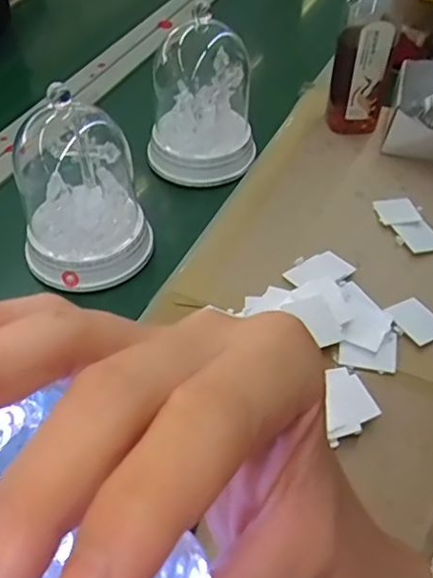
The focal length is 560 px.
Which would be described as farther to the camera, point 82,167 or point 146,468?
point 82,167

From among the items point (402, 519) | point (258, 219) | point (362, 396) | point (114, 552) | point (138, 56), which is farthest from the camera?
point (138, 56)

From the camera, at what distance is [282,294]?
0.611 metres

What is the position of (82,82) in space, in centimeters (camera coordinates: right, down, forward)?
(-23.9, -36.6, 100.6)

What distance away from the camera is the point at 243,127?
0.812 meters

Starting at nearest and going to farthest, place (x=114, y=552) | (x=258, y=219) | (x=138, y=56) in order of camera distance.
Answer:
(x=114, y=552)
(x=258, y=219)
(x=138, y=56)

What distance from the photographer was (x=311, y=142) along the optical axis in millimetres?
825

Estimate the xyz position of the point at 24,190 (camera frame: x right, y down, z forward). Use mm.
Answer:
(-209, -106, 604)

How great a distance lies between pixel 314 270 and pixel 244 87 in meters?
0.281

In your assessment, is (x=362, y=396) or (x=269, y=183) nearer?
(x=362, y=396)

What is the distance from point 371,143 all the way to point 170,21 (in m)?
0.538

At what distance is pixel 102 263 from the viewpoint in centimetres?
64.0

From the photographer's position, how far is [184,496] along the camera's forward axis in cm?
9.9

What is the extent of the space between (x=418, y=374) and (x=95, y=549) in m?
0.521

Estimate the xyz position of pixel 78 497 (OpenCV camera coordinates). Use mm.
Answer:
(-25, 38, 98)

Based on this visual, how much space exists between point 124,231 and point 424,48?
644 mm

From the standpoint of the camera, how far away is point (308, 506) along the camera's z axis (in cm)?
14.9

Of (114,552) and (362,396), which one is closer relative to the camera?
(114,552)

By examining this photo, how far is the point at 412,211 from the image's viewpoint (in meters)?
0.701

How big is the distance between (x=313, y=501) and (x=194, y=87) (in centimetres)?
67.0

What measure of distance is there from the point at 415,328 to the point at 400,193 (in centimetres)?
23.8

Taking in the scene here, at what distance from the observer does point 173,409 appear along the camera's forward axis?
0.375 feet

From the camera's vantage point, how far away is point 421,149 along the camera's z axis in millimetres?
787
